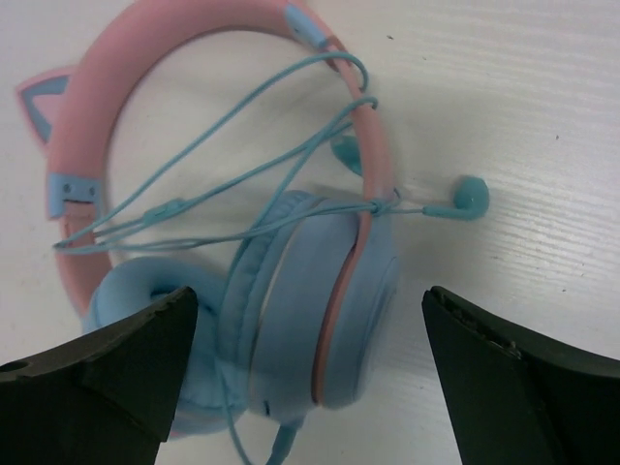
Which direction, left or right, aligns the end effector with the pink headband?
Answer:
Confirmed: left.
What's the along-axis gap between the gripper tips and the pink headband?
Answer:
Estimated 12.1 centimeters.
